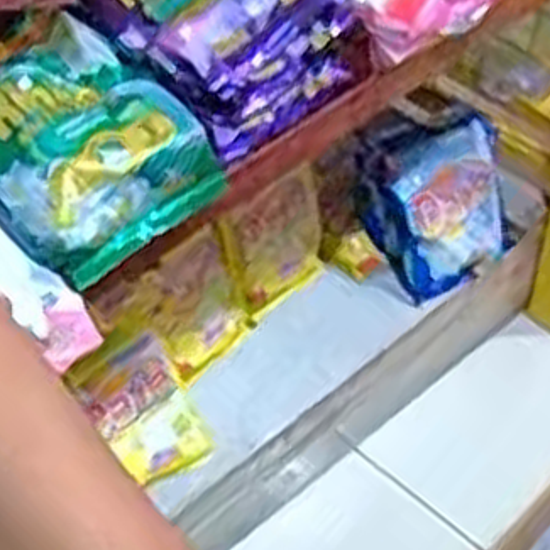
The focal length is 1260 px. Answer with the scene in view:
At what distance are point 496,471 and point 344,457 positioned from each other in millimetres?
505

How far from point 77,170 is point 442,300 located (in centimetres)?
58.0

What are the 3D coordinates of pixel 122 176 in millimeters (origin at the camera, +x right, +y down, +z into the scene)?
(-92, -59, 758)

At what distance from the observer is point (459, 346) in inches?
49.14

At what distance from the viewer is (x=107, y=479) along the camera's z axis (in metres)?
0.358

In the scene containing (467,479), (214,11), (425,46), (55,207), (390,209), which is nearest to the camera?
(55,207)

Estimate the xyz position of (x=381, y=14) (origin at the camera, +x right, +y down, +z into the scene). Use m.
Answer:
(0.074, -0.182, 0.898)

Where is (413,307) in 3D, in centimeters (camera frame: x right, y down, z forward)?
(13.6, 3.2, 125.9)

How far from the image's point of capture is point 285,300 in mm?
1266

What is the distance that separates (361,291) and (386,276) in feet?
0.097

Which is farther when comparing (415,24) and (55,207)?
(415,24)

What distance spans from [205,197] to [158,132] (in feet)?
0.190

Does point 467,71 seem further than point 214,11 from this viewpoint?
Yes

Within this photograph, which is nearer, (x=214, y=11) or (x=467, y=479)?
(x=214, y=11)

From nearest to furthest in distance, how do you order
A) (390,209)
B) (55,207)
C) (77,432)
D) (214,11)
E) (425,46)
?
(77,432)
(55,207)
(214,11)
(425,46)
(390,209)

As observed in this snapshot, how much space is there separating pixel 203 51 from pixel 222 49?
1.2 centimetres

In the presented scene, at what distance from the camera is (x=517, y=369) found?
1.661 meters

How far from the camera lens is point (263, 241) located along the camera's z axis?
120.5cm

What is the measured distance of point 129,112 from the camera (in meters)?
0.785

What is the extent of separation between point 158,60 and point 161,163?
96 mm

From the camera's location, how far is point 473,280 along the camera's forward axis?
4.088ft

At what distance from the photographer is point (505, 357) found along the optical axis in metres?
1.662

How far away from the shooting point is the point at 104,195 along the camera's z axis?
0.753 m
